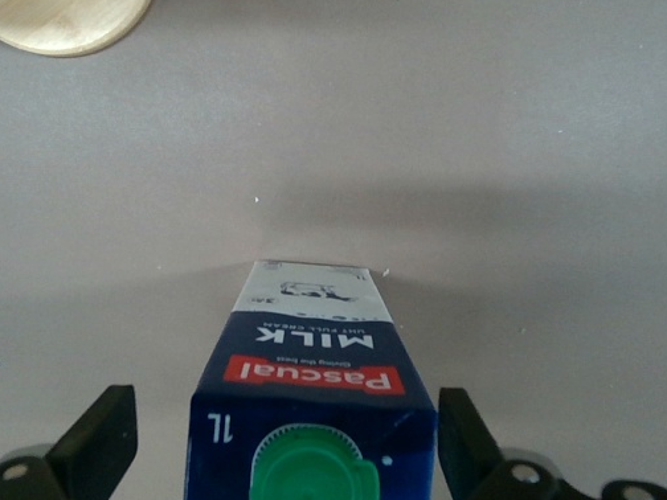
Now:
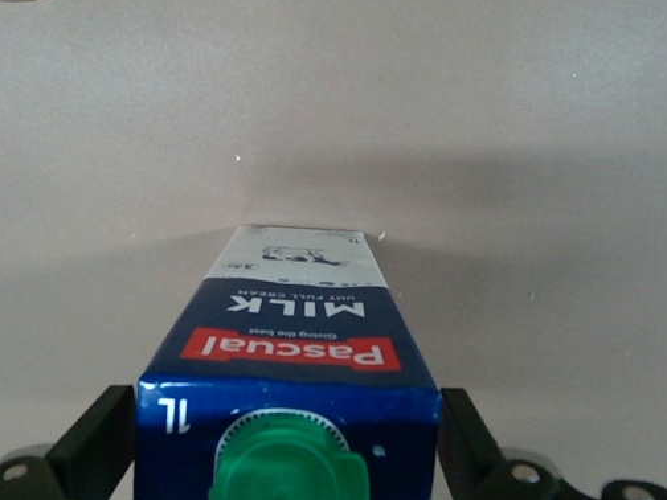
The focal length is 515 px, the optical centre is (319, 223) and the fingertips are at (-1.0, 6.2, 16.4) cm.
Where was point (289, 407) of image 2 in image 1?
[313, 422]
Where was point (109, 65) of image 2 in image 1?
[143, 114]
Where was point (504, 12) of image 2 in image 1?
[498, 75]
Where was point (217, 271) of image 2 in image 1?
[243, 305]
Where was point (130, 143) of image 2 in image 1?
[159, 184]
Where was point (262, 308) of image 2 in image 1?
[285, 339]
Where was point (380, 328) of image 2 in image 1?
[387, 358]
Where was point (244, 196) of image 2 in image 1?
[261, 234]
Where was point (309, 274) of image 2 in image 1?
[323, 309]
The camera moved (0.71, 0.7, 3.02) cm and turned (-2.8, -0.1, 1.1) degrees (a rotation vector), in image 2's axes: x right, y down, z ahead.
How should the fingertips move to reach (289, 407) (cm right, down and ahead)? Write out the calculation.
In image 1: (313, 422)
Lens distortion: small
With the camera's turn undone = (313, 422) rotated by (2.8, 0.1, -1.1) degrees = (318, 394)
Parallax in x = 318 - 289 = 29 px
Pixels from centre = 318 - 319 = -1 px
Depth = (focal length × move right - pixels from centre × move ahead) / parallax = (515 × 0.71 - (-1) × 3.02) / 29 = (365.65 - (-3.02)) / 29 = 368.67 / 29 = 12.7 cm
Right of the camera = (x - centre x) × depth / focal length = (289 - 319) × 12.7 / 515 = -0.7 cm
Down from the camera = (y - centre y) × depth / focal length = (407 - 223) × 12.7 / 515 = 4.5 cm
From the fingertips = (right, down, depth) - fingertips = (-0.7, 4.5, 12.7) - (-1.0, 6.2, 16.4) = (0.3, -1.7, -3.7) cm
Would the fingertips close on that exact spot? no
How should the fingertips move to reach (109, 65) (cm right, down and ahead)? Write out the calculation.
In image 1: (143, 114)
Lens distortion: small
With the camera's turn undone = (143, 114) rotated by (2.8, 0.1, -1.1) degrees = (140, 91)
Parallax in x = 140 - 109 = 31 px
Pixels from centre = 140 - 319 = -179 px
Depth = (focal length × move right - pixels from centre × move ahead) / parallax = (515 × 0.71 - (-179) × 3.02) / 31 = (365.65 - (-540.58)) / 31 = 906.23 / 31 = 29.2 cm
Right of the camera ≈ -12.1 cm
Down from the camera ≈ -9.1 cm
From the fingertips = (right, down, depth) - fingertips = (-12.1, -9.1, 29.2) - (-1.0, 6.2, 16.4) = (-11.1, -15.3, 12.8) cm
Would the fingertips close on that exact spot? no
